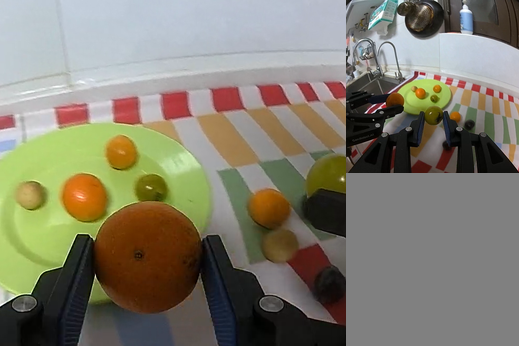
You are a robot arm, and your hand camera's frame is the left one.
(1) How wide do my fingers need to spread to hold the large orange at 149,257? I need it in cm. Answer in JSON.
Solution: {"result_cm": 3.7}
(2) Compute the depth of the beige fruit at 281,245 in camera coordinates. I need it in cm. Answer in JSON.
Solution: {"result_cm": 22.2}
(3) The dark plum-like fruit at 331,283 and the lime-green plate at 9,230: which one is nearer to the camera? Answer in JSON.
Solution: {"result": "dark plum-like fruit"}
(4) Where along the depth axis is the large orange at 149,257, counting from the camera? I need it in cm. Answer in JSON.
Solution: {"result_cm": 10.1}
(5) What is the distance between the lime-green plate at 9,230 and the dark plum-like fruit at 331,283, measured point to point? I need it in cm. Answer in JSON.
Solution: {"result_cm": 25.8}
